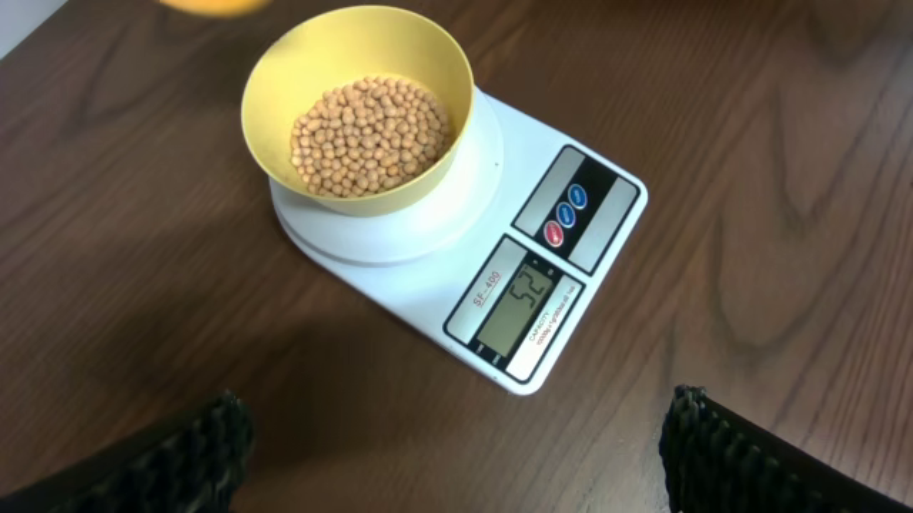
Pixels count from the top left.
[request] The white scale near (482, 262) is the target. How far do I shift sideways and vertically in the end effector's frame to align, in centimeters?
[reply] Right by 1.3 centimeters, down by 4.7 centimeters
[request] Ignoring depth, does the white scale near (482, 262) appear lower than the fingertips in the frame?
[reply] No
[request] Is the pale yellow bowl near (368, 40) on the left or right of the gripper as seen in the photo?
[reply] Left
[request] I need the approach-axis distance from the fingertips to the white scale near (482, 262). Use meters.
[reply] 0.165 meters
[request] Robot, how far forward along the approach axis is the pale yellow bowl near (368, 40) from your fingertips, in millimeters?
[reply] 221 millimeters
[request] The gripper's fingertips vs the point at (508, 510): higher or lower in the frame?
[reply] Higher
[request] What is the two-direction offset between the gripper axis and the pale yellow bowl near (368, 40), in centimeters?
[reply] Left by 5.2 centimeters, up by 6.7 centimeters
